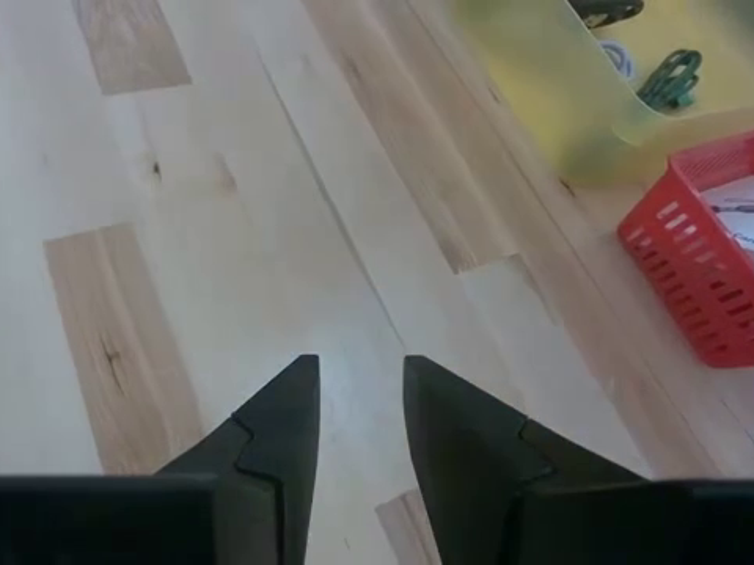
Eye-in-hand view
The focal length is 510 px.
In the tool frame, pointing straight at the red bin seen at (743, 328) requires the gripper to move down.
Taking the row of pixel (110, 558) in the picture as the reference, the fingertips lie above it.
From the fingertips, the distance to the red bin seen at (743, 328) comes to 23.4 cm.
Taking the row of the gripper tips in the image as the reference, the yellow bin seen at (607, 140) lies above it.
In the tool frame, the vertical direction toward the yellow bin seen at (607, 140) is up.
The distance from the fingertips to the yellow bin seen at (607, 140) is 23.4 cm.
